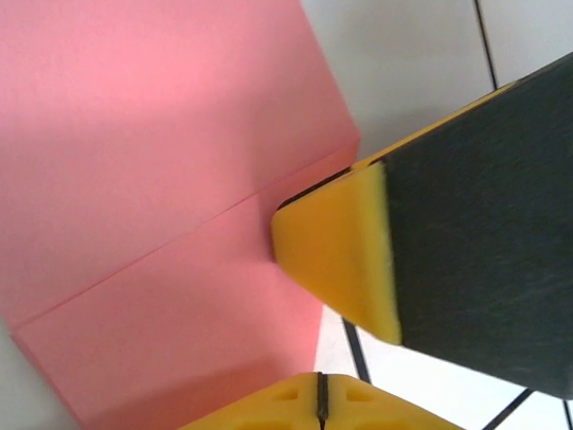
Compared with the jaws, the pink paper sheet at [153, 118] is off to the left.
To line the gripper up with the pink paper sheet at [153, 118] in its own frame, it must move 56 mm up.
